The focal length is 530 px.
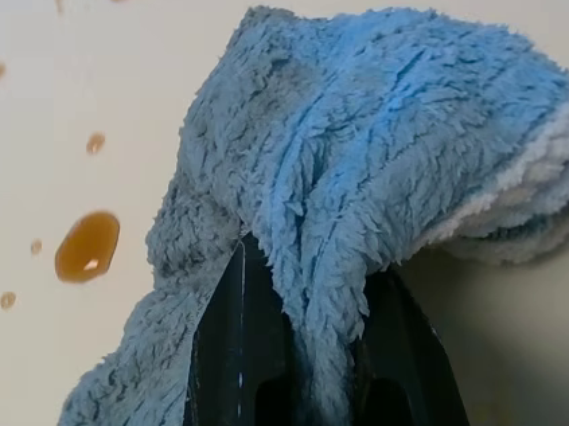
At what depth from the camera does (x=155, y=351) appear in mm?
120

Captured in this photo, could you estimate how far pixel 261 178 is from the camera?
0.106 meters

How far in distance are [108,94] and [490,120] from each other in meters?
0.161

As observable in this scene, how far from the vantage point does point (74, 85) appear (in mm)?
224

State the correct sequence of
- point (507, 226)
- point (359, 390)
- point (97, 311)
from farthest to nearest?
point (97, 311) > point (507, 226) > point (359, 390)

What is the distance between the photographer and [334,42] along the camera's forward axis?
115mm

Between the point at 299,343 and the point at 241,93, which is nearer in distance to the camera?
the point at 299,343

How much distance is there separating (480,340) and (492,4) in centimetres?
10.4

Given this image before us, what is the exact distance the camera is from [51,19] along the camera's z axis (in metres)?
0.249

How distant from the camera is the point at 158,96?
20.3 cm

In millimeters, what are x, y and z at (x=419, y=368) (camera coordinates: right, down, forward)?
(20, 23, 79)

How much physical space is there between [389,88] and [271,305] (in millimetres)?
48

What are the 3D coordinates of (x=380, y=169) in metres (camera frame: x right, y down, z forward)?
(0.017, -0.008, 0.096)

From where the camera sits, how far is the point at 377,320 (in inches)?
3.45

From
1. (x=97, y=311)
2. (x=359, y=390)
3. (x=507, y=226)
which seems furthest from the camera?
(x=97, y=311)

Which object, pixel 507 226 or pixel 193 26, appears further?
pixel 193 26

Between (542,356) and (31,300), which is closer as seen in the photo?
(542,356)

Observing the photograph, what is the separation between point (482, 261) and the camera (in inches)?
5.60

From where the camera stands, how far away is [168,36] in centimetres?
21.4

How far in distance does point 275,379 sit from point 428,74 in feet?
0.209

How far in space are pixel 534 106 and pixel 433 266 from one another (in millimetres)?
58

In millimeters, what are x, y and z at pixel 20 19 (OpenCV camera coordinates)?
(-133, -98, 259)
